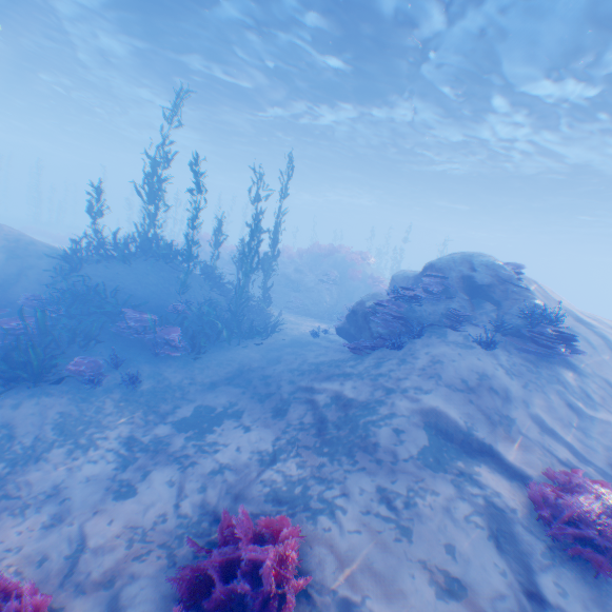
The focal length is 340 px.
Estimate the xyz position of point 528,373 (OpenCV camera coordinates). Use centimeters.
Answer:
(530, 161, 795)

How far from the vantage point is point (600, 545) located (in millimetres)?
4387

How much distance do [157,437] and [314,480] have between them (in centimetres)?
383

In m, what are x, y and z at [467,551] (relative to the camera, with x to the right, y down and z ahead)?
(2.19, 3.33, 4.52)

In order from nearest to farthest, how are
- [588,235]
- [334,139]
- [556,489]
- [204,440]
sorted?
[556,489]
[204,440]
[334,139]
[588,235]

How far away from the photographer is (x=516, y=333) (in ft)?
29.6

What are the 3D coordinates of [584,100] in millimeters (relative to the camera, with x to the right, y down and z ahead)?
(12459, -9189, 15044)

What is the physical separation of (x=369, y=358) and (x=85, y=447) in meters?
6.88

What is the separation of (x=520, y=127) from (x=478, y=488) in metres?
20.7

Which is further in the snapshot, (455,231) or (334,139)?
(455,231)

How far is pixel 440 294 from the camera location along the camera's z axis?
1076cm

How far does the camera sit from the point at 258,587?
397 centimetres

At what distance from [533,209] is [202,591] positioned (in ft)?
140

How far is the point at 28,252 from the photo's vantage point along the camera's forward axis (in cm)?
1261

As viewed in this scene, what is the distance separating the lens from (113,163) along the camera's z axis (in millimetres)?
69865

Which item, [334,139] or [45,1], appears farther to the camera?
[334,139]

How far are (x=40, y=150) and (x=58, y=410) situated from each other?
292 feet

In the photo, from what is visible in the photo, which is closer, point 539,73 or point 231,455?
point 231,455

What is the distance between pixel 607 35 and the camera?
443 inches

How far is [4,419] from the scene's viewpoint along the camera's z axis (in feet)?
25.0

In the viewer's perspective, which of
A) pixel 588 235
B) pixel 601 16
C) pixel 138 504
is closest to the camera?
pixel 138 504

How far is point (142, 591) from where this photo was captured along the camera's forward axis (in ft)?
14.2

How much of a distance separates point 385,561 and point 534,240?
212 feet
